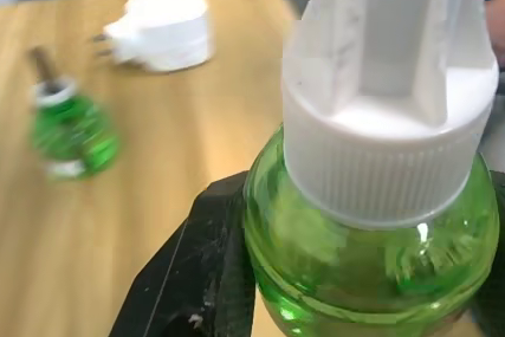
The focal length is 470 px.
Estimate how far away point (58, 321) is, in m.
0.215
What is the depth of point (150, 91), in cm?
34.0
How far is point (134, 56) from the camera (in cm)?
34.1
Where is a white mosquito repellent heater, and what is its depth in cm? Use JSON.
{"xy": [160, 27], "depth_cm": 33.3}
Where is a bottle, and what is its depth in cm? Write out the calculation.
Position in the image: (369, 259)
Opposite edges: (284, 117), (487, 117)
Size in the image = 487 - 284 = 203 px
True size: about 2.5 cm
Depth = focal length * true size / size in the image = 470 * 2.5 / 203 = 5.8 cm
